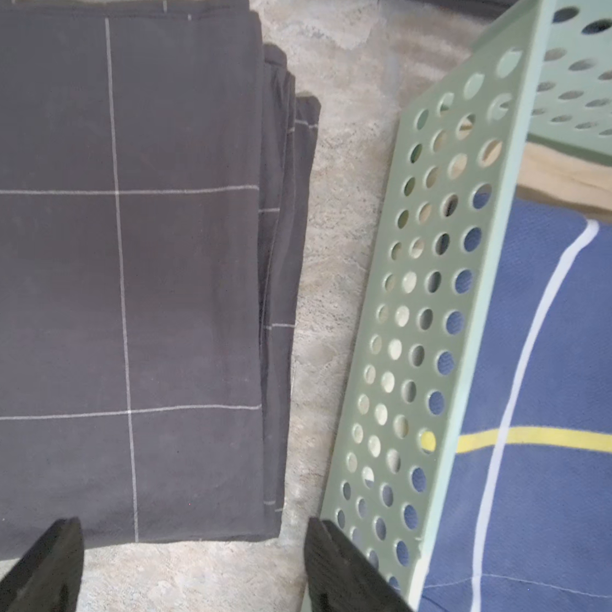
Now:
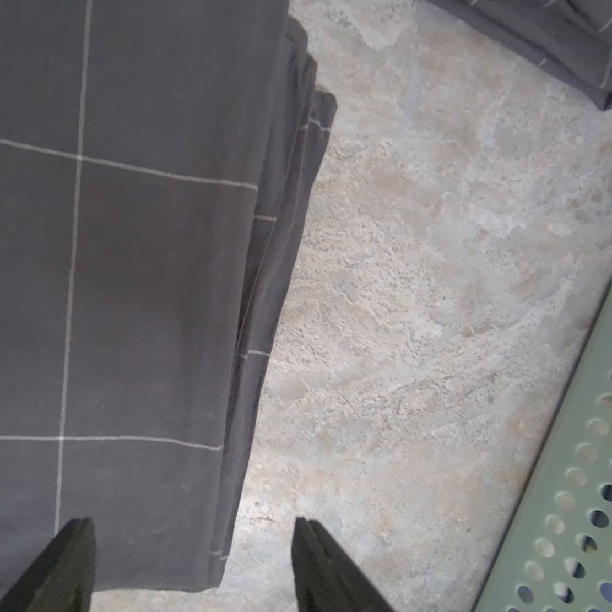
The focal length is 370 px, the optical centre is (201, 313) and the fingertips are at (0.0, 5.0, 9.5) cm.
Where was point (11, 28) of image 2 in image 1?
[59, 111]
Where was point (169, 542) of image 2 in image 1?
[227, 494]
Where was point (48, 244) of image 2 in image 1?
[102, 262]
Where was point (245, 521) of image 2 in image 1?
[295, 478]
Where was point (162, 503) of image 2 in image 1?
[217, 461]
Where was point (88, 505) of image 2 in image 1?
[157, 466]
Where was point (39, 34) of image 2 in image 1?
[78, 110]
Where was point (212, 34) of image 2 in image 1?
[204, 77]
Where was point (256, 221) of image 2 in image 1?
[262, 214]
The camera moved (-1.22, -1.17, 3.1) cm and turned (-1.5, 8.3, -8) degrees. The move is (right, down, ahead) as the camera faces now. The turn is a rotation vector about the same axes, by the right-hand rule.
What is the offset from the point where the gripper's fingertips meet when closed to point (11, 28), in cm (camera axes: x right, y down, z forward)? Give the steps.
Same point in image 1: (59, 111)
Lens distortion: small
With the camera's turn undone = (59, 111) rotated by (1.5, -8.3, 8) degrees = (24, 61)
Disparity in y = 61 - 28 = 33 px
Pixels from centre = 61 - 313 = -252 px
Depth = (focal length * move down - pixels from centre * move ahead) / disparity = (370 * (-1.17) - (-252) * 3.1) / 33 = (-432.9 - (-781.2)) / 33 = 348.3 / 33 = 10.6 cm
Right of the camera ~ -5.5 cm
Down from the camera ~ -7.7 cm
Offset = (right, down, depth) - fingertips = (-5.5, -7.7, 10.6) - (0.0, 5.0, 9.5) = (-5.5, -12.7, 1.1) cm
Is that point where the fingertips would close? no
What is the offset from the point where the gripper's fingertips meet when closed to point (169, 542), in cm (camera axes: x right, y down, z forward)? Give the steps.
Same point in image 1: (227, 494)
Lens distortion: small
With the camera's turn undone = (227, 494) rotated by (1.5, -8.3, 8) degrees = (149, 481)
Disparity in y = 481 - 542 = -61 px
Pixels from centre = 481 - 313 = 168 px
Depth = (focal length * move down - pixels from centre * move ahead) / disparity = (370 * (-1.17) - 168 * 3.1) / (-61) = (-432.9 - 520.8) / (-61) = -953.7 / (-61) = 15.6 cm
Right of the camera ~ -1.4 cm
Down from the camera ~ 9.0 cm
Offset = (right, down, depth) - fingertips = (-1.4, 9.0, 15.6) - (0.0, 5.0, 9.5) = (-1.4, 4.0, 6.1) cm
Is that point where the fingertips would close? no
